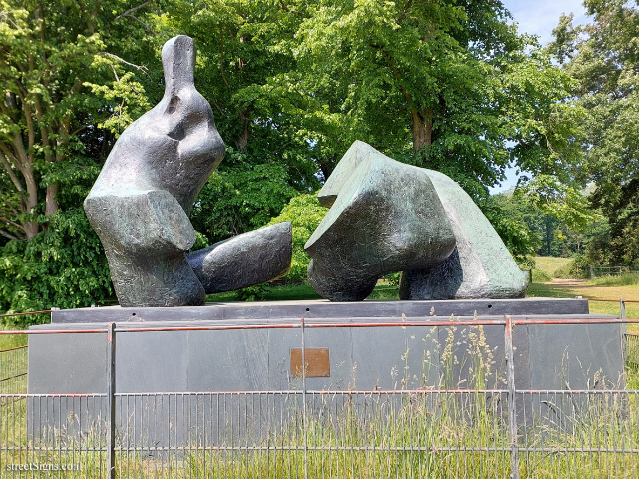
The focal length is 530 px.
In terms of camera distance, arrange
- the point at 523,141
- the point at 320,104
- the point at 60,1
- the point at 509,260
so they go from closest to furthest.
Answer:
the point at 509,260
the point at 60,1
the point at 523,141
the point at 320,104

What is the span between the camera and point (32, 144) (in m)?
13.5

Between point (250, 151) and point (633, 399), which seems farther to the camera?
point (250, 151)

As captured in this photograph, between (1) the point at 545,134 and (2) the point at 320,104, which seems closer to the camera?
(1) the point at 545,134

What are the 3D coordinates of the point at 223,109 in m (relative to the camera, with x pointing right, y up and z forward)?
(-3.15, 4.24, 17.23)

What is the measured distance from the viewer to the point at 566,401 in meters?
4.57

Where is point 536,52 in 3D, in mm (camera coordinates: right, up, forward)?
(6406, 5546, 15608)

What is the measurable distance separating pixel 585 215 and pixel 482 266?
10442mm

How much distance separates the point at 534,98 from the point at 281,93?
713 cm

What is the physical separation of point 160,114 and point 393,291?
36.8 feet

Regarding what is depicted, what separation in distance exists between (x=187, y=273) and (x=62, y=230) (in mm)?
8785

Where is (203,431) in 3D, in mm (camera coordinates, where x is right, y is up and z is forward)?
(-853, -1418, 3888)

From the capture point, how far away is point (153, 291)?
5568 millimetres

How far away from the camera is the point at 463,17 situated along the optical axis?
558 inches

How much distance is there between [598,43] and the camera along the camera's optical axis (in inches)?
997

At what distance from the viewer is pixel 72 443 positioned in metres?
4.38

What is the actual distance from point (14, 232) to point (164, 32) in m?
6.70

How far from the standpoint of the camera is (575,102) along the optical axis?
1553cm

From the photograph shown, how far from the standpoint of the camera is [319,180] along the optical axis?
69.4 feet

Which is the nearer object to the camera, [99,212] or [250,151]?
[99,212]

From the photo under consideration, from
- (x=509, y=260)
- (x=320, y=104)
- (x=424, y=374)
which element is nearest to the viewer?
(x=424, y=374)

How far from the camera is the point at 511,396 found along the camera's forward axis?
3503 mm

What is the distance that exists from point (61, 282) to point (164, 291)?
872cm
